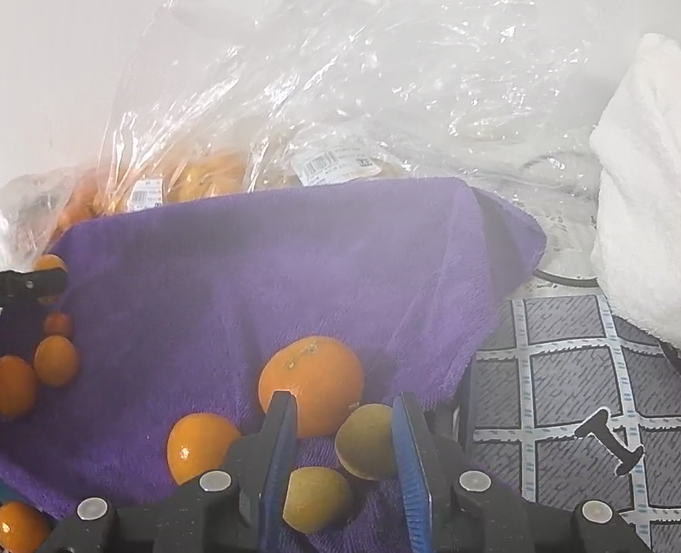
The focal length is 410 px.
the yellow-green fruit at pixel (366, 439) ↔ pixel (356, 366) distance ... 3.0 cm
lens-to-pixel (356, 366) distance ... 14.7 cm
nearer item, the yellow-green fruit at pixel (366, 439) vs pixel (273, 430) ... pixel (273, 430)
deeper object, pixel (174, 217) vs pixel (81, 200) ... pixel (81, 200)
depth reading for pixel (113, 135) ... 35.3 cm
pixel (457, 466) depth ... 8.1 cm
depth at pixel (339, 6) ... 27.5 cm
